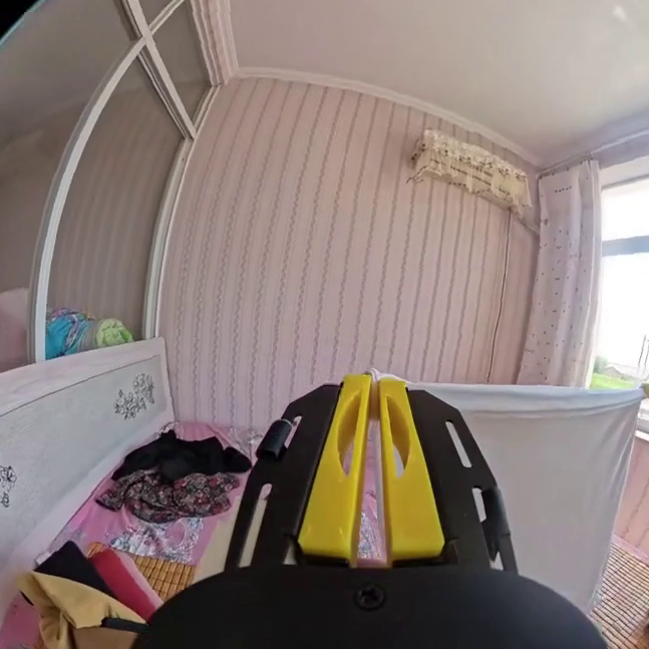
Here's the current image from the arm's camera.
[request] From the camera, how far is point (177, 481)?
[reply] Roughly 98 centimetres
[request] Where along the depth axis is point (597, 353), counting from the camera?
[reply] Roughly 141 centimetres
[request] Seen from the camera, which is farther off, point (464, 510) or point (208, 158)?
[reply] Point (208, 158)
[request] Find the distance between point (554, 184) and the camera.
[reply] Roughly 175 centimetres
[request] How far does point (297, 280) lie from the point of view of this shot?
[reply] Roughly 183 centimetres
[request] Can you tell if point (174, 359) is more than 400 centimetres away from the camera? True or false?
[reply] False
